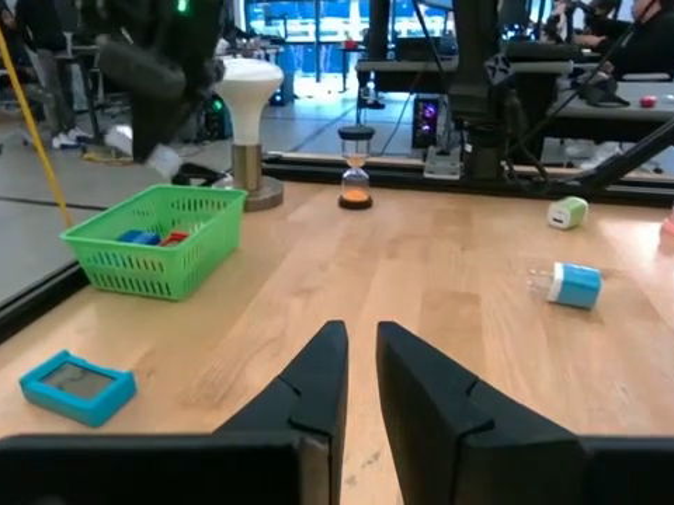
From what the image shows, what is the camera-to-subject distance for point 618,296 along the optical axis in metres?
0.39

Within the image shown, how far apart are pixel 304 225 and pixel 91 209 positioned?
2.84 m

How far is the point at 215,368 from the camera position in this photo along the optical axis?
0.30 m

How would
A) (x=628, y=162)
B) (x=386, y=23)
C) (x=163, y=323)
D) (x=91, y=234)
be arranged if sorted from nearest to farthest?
(x=163, y=323), (x=91, y=234), (x=628, y=162), (x=386, y=23)

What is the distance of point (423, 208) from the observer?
0.58 m

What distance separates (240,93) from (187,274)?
0.25 m

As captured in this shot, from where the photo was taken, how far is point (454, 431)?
0.199ft

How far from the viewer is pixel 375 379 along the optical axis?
0.957ft

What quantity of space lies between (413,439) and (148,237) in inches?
15.40

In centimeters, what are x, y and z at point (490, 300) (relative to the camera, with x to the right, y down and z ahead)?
(12.7, 4.0, 38.2)

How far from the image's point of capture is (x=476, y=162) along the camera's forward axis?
0.64 m

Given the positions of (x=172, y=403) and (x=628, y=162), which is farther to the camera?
(x=628, y=162)

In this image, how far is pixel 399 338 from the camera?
94 millimetres

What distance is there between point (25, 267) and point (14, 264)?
0.295 feet

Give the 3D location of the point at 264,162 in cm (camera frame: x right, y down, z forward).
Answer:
(-11.6, -14.5, 72.5)

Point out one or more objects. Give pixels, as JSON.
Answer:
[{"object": "green basket", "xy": [156, 241]}]

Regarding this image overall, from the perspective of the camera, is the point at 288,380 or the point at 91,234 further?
the point at 91,234

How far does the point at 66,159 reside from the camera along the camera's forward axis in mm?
4011
